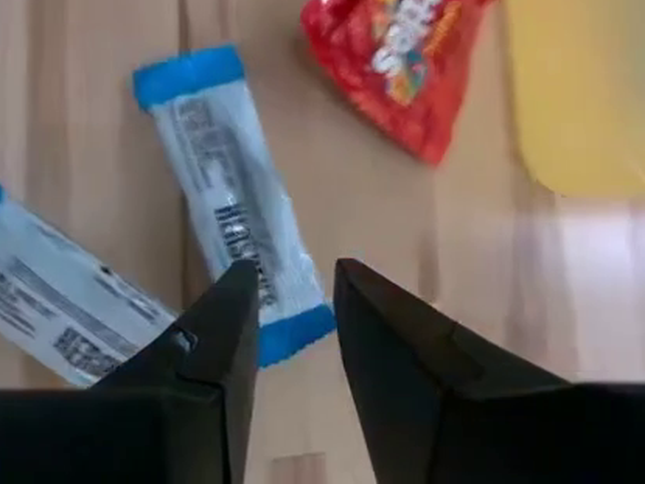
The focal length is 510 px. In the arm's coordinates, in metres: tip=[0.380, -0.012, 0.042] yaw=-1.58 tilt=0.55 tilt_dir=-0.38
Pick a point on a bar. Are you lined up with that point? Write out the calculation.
Bar: pixel (230, 204)
Spot straight below the gripper: (271, 284)
Gap right in the image ≈ -0.012 m
Gap up in the image ≈ 0.022 m
Image right, in the arm's axes = (cos(yaw), sin(yaw)) = (cos(-1.58), sin(-1.58)) = (-0.009, -1.000)
Image up, in the arm's axes = (-sin(yaw), cos(yaw)) = (1.000, -0.009)
Move = gap right * image right + gap up * image up = -0.012 * (-0.009, -1.000) + 0.022 * (1.000, -0.009) = (0.022, 0.012) m
Goal = tip + move = (0.380, -0.012) + (0.022, 0.012) = (0.402, 0.000) m
Distance to move = sqrt(0.022^2 + 0.012^2) = 0.025 m
Lined up (within 0.02 m)? 0.025 >= 0.02, so no
